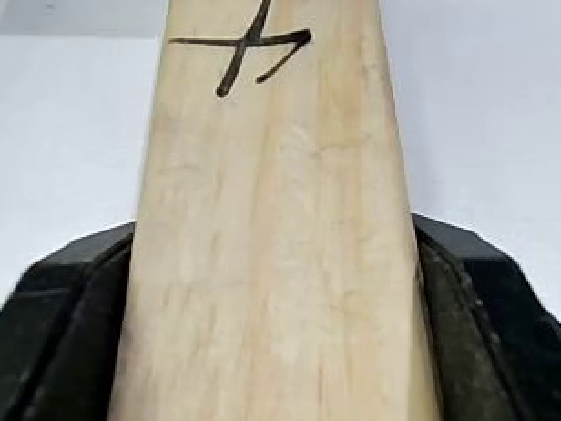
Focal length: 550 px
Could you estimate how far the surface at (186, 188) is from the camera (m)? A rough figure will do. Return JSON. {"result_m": 0.09}
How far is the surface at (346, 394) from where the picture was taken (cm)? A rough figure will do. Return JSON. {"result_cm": 7}
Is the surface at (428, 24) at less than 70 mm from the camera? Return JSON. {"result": false}
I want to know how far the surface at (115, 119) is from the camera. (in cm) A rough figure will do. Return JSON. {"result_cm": 13}
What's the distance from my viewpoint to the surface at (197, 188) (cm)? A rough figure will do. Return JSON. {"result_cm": 9}
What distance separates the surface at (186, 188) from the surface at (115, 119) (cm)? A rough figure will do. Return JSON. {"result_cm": 5}
